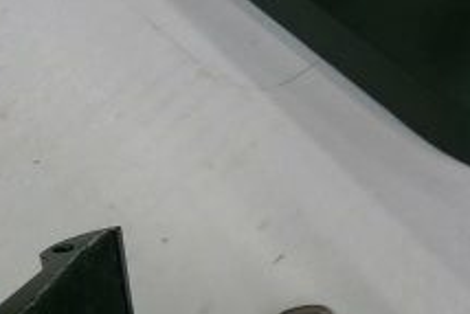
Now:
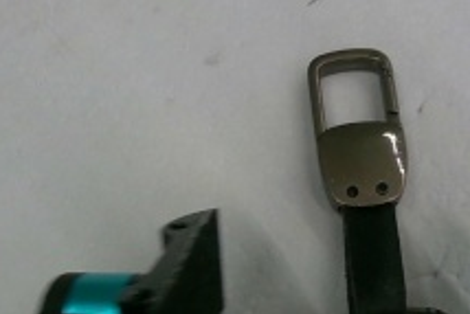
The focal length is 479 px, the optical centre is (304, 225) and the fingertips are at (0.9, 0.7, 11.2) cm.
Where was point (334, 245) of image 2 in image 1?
out of view
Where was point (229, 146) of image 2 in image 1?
out of view
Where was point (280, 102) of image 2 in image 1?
out of view
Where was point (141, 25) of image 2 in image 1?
[149, 283]
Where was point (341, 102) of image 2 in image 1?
out of view
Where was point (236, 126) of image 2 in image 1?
out of view
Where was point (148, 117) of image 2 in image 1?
out of view
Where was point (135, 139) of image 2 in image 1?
out of view
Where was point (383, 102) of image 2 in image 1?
out of view
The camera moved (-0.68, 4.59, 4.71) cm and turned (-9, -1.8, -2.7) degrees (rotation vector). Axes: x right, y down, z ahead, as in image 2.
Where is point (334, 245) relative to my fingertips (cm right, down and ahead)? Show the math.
Match in image 1: out of view, so can't triangulate
Depth by eye ≈ 11.4 cm
Right of the camera = (x - centre x) × depth / focal length = (334 - 304) × 11.4 / 479 = 0.7 cm
Down from the camera = (y - centre y) × depth / focal length = (245 - 225) × 11.4 / 479 = 0.5 cm
Offset = (right, down, depth) - fingertips = (0.7, 0.5, 11.4) - (0.9, 0.7, 11.2) = (-0.2, -0.2, 0.2) cm
If I closed now, would that point be between the fingertips? yes
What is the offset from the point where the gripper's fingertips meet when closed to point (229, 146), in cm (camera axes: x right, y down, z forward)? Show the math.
Match in image 1: out of view, so can't triangulate
Depth by eye ≈ 12.1 cm
Right of the camera = (x - centre x) × depth / focal length = (229 - 304) × 12.1 / 479 = -1.9 cm
Down from the camera = (y - centre y) × depth / focal length = (146 - 225) × 12.1 / 479 = -2.0 cm
Offset = (right, down, depth) - fingertips = (-1.9, -2.0, 12.1) - (0.9, 0.7, 11.2) = (-2.8, -2.7, 0.9) cm
If I closed now, would that point be between the fingertips? no
